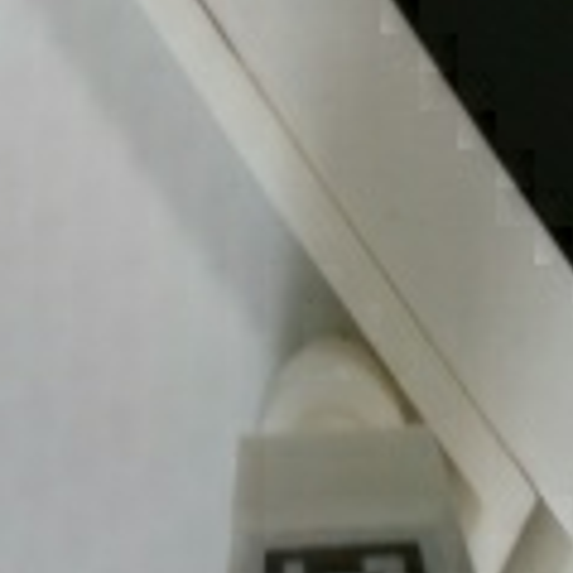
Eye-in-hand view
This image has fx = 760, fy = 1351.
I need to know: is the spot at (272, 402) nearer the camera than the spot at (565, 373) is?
No.
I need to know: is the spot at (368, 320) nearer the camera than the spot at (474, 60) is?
Yes.
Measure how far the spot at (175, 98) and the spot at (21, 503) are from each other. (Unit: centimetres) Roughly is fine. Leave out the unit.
6
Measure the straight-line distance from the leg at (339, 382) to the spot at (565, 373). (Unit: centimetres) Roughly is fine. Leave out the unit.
4
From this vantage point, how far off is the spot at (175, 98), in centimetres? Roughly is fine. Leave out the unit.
15
